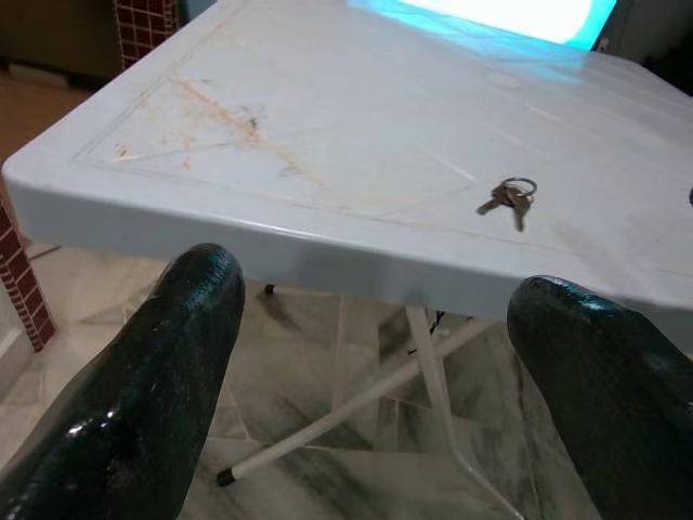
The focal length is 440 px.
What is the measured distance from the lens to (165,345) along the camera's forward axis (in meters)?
0.07

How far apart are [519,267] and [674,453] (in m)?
0.23

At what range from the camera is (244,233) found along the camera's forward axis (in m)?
0.26

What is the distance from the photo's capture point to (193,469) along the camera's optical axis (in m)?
0.07

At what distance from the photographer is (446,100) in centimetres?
47.0

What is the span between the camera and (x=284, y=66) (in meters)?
0.45

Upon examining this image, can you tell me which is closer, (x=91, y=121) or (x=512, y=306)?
(x=512, y=306)

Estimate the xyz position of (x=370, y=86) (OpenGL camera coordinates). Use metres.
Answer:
(0.023, 0.183, -0.459)

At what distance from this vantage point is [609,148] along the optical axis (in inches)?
18.11

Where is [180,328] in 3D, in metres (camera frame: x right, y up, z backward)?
(-0.026, -0.011, -0.069)

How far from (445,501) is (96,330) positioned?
0.83m

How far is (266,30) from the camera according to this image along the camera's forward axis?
0.53 meters

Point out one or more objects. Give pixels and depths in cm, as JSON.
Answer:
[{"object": "keys", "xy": [508, 197], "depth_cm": 33.5}]

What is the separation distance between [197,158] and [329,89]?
185mm

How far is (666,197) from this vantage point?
395 millimetres

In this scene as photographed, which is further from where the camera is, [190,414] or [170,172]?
[170,172]

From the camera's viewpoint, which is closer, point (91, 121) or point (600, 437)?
point (600, 437)

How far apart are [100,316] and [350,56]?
846mm
